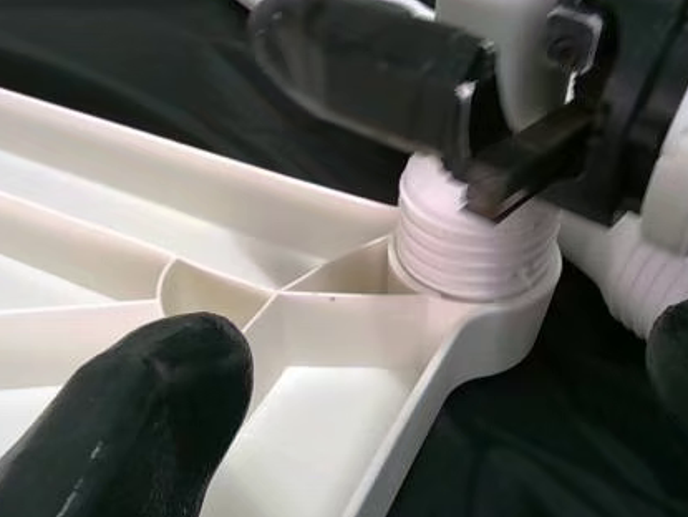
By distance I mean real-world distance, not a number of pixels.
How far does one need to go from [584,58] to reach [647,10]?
1.3 centimetres

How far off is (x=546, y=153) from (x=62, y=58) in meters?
0.34

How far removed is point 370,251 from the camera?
0.21m

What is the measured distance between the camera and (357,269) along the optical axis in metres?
0.21

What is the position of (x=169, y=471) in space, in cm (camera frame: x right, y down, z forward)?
(-1.8, 2.3, 7.2)

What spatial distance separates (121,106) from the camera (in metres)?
0.35

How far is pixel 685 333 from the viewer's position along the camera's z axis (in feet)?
0.28

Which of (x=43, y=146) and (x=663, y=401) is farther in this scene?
(x=43, y=146)

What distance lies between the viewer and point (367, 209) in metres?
0.23

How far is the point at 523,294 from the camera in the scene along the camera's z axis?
0.631 feet

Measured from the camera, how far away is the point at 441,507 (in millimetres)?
167

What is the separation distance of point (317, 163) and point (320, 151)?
0.01 m

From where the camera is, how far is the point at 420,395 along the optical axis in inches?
6.65

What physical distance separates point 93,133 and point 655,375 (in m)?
0.24

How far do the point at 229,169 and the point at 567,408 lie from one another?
144 mm

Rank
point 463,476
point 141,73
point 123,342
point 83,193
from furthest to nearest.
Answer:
point 141,73
point 83,193
point 463,476
point 123,342

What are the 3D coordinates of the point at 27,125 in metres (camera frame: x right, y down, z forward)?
(-0.131, -0.055, 0.292)

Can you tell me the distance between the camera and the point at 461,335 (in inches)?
7.29

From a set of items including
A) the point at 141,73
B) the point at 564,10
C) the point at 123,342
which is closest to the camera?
the point at 123,342

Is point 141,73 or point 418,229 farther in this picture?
point 141,73

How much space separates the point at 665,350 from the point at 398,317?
10.6 cm

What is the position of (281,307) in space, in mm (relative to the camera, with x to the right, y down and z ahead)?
(-17, 14, 186)

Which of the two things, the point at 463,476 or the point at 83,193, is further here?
the point at 83,193
